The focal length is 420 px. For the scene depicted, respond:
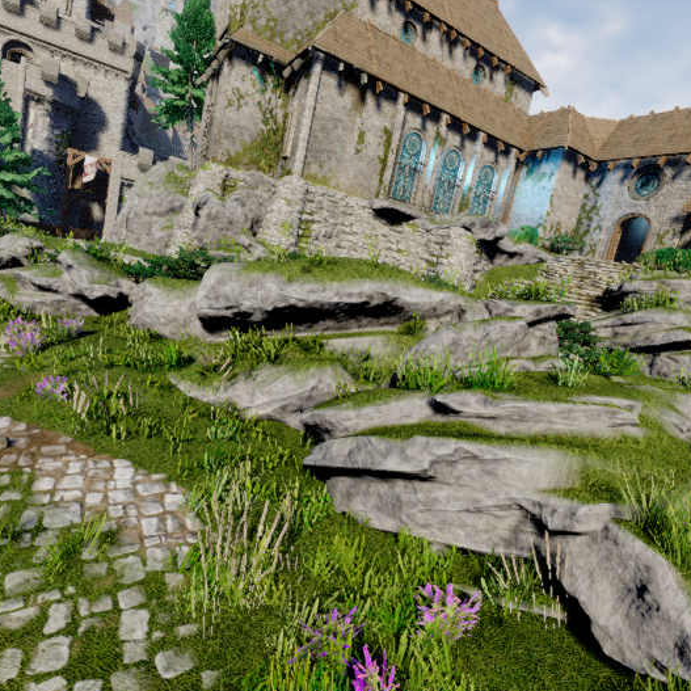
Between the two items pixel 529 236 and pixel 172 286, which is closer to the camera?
pixel 172 286

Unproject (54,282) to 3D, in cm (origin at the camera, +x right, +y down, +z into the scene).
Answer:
(-839, -185, 1206)

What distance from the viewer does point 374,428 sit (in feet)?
23.4

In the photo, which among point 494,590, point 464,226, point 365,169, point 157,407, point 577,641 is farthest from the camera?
point 365,169

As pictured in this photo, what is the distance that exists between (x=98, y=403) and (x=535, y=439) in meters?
7.81

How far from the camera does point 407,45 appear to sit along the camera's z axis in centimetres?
2229

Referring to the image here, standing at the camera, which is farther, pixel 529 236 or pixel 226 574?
pixel 529 236

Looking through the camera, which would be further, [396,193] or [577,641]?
[396,193]

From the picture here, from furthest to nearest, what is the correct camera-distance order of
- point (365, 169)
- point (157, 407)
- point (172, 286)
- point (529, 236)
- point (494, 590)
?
point (529, 236) → point (365, 169) → point (172, 286) → point (157, 407) → point (494, 590)

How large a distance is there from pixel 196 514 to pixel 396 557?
2.87 m

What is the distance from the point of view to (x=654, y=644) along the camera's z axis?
3.94 metres

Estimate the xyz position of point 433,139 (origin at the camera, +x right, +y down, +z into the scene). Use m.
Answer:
(4.97, -11.67, 23.03)

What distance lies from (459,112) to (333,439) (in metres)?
22.9

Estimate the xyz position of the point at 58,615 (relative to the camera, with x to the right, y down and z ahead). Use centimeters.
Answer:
(-277, 259, 422)

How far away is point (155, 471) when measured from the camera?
22.5 ft

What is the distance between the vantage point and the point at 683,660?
3.70 meters

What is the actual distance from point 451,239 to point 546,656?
17.1 m

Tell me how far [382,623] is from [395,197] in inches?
848

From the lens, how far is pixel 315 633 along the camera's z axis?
14.4ft

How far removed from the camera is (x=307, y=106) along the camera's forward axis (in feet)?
62.9

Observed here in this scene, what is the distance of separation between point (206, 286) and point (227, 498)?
6228 millimetres

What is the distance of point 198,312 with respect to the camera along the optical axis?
432 inches

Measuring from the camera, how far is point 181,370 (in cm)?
997
